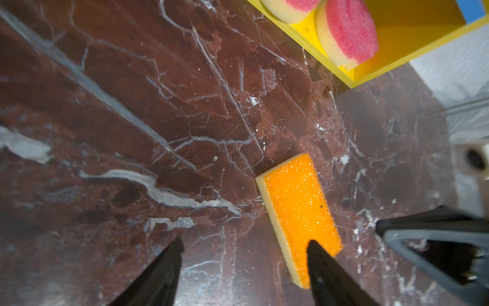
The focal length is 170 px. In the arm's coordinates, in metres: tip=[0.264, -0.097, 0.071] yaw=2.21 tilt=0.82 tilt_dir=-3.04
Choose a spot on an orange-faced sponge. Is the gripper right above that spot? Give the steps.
Orange-faced sponge: at (289, 186)
Spot straight below the gripper: (205, 229)
Error right in the image: about 0.083 m
Error up in the image: about 0.035 m
Image right, in the arm's axes = (cos(yaw), sin(yaw)) = (cos(2.21), sin(2.21)) = (-0.597, 0.803)
Image up, in the arm's axes = (-sin(yaw), cos(yaw)) = (-0.803, -0.597)
Move = error right * image right + error up * image up = 0.083 * (-0.597, 0.803) + 0.035 * (-0.803, -0.597) = (-0.078, 0.046) m
New position = tip + move = (0.264, -0.097) + (-0.078, 0.046) = (0.186, -0.051) m
Length of the move = sqrt((-0.078)^2 + 0.046^2) = 0.091 m
Lined up (within 0.02 m)? 0.091 >= 0.02, so no
